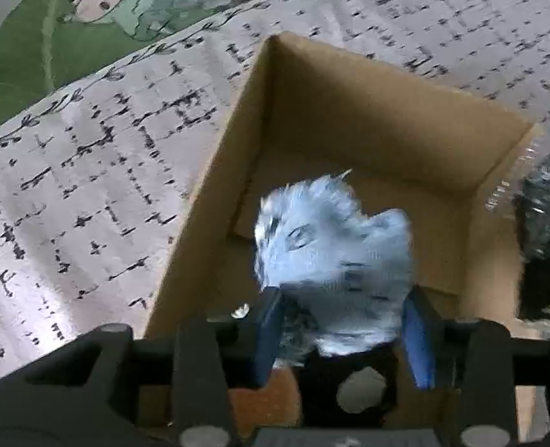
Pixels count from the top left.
Depth-wise, the open cardboard box @ <383, 90> or the green rug @ <49, 26>: which comes first?
Answer:
The open cardboard box
Does the camera see the spot at pixel <473, 57> at a greater distance than the spot at pixel <224, 172>?
Answer:
Yes
which is nearer, the spot at pixel <149, 74> or the fluffy light-blue soft toy @ <335, 244>
Answer:
The fluffy light-blue soft toy @ <335, 244>
I need the actual distance from the fluffy light-blue soft toy @ <335, 244> to the green rug @ <49, 26>, not the on-screen one.
Answer:
Around 98.0 centimeters
Measure the straight-line distance from the open cardboard box @ <383, 90> to the spot at pixel <255, 174>.
Answer:
Around 9.6 centimeters
Is it the spot at pixel <348, 215> or the spot at pixel <255, 174> that's farther from the camera?
Answer:
The spot at pixel <255, 174>
distance from camera to the spot at pixel <175, 100>?
Answer:
Around 30.8 centimeters
What's the range from the camera to the spot at pixel <280, 74>?
Answer:
Around 25.0 centimeters
